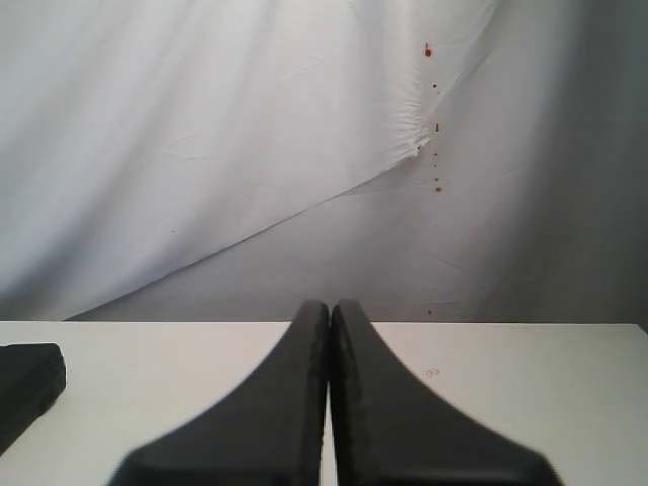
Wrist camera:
[request] Distance of the spot at pixel (440,363) from the lens?
A. 60.7 cm
B. 122.0 cm
C. 30.2 cm
[reply] A
[request] Please tell me the depth of the spot at pixel (86,144) as seen from the camera.
A. 164.8 cm
B. 94.3 cm
[reply] B
[request] Out of the spot at pixel (324,157) and the spot at pixel (540,452), which one is the farther away?
A. the spot at pixel (540,452)
B. the spot at pixel (324,157)
[reply] B
